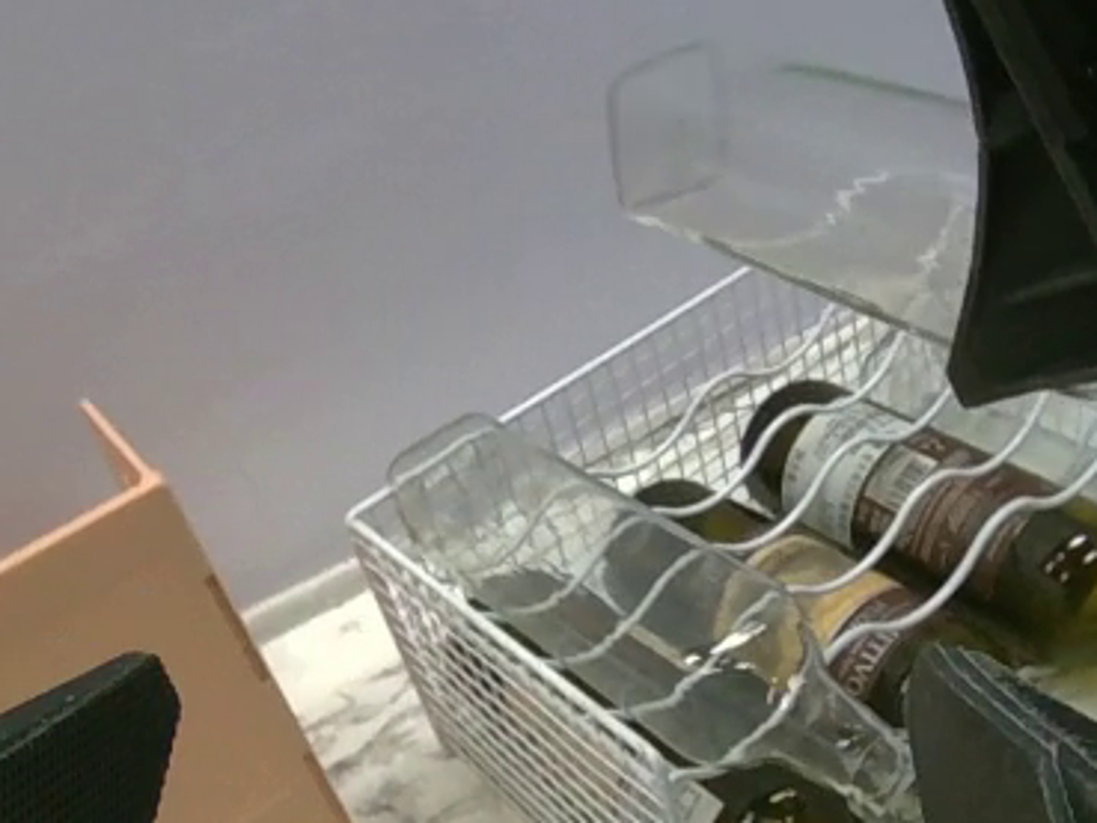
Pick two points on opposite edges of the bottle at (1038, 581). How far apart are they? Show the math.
Physical span: about 6.3 cm
Edge pixels: (1012, 629), (1083, 499)
Span in pixels = sqrt((1083 - 1012)^2 + (629 - 499)^2) = 148 px
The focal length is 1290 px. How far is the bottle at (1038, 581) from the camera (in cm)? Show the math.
Distance = focal length * physical span / span in pixels = 1290 * 6.3 / 148 = 54.9 cm
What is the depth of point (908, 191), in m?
0.35
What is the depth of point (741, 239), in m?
0.40
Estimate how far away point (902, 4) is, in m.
0.78
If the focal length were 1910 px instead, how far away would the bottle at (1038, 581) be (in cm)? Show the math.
Distance = focal length * physical span / span in pixels = 1910 * 6.3 / 148 = 81.3 cm
